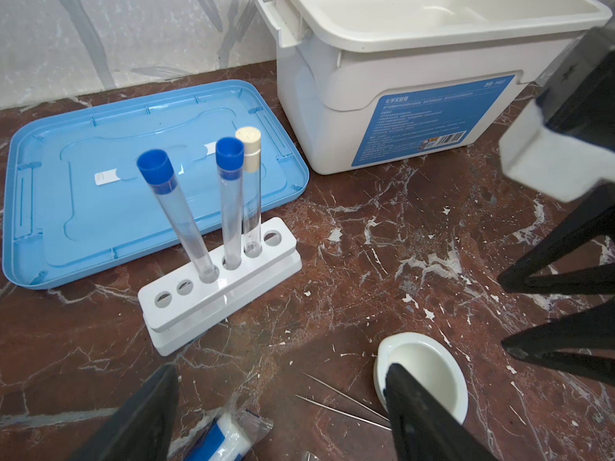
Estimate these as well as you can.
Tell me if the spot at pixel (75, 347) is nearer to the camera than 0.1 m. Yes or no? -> no
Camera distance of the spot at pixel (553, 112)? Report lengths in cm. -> I'd estimate 10.3 cm.
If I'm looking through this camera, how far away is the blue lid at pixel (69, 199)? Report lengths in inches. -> Somewhere near 11.2 in.
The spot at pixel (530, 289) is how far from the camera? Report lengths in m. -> Around 0.194 m.
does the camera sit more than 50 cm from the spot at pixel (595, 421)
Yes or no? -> no
